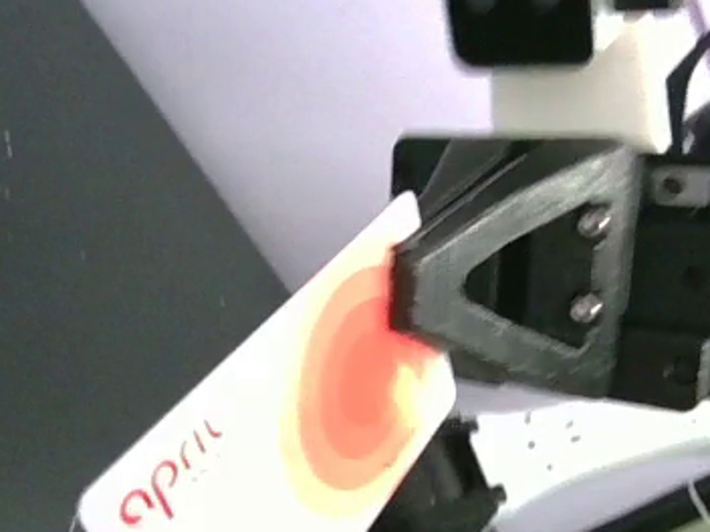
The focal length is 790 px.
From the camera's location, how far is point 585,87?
208 mm

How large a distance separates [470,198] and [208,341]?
0.46 meters

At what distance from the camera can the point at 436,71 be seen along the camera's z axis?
746 millimetres

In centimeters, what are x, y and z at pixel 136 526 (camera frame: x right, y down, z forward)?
(-2.9, 3.4, 10.4)

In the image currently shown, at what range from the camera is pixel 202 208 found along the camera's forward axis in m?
0.71

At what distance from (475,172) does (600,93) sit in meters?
0.05

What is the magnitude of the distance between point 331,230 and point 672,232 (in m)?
0.62

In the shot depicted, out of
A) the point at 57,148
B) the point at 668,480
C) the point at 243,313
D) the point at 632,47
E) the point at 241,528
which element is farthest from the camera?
the point at 668,480

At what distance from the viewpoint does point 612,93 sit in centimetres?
20.6

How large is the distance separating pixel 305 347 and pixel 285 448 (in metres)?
0.02

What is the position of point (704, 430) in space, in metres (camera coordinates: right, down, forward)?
(0.228, 0.107, 0.498)

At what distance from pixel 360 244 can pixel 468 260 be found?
0.081 ft

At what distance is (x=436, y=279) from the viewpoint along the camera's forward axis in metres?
0.15

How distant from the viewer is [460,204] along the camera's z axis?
16.4 cm

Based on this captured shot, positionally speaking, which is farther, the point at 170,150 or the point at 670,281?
the point at 170,150

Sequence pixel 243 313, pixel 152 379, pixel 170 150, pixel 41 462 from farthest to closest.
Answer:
pixel 170 150
pixel 243 313
pixel 152 379
pixel 41 462

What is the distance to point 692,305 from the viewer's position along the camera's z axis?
0.20 metres

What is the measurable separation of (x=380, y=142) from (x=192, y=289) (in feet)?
0.83

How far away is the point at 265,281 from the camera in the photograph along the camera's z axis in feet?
2.39

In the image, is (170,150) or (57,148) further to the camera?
(170,150)

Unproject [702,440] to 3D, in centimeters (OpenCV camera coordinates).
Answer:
(23.0, 11.5, 50.5)

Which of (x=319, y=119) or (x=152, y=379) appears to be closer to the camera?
(x=152, y=379)

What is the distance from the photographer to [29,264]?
1.613 feet
